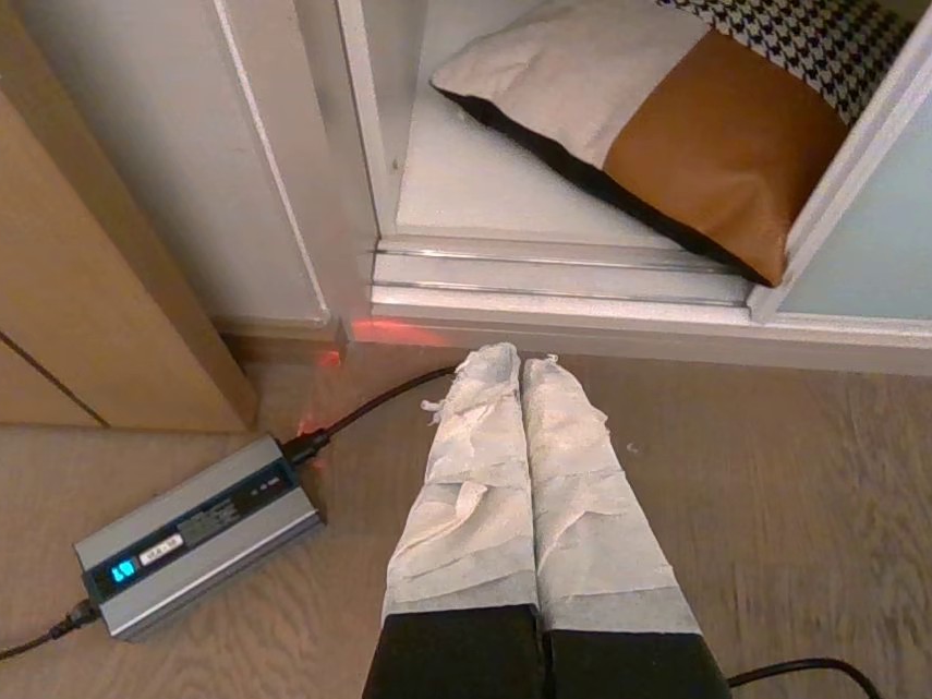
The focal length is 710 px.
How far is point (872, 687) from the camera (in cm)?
64.1
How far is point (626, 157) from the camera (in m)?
0.669
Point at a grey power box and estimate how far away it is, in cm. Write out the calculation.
Position in the image: (238, 510)
Opposite edges: (91, 599), (297, 480)
Size in pixels = √((297 − 91)² + (599 − 480)²) = 238 px
Physical size ≈ 21.1 cm
Depth = focal length × physical size / size in pixels = 710 × 21.1 / 238 = 62.9 cm
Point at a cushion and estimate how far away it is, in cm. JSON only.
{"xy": [684, 101], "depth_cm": 67.2}
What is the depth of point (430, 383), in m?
0.782
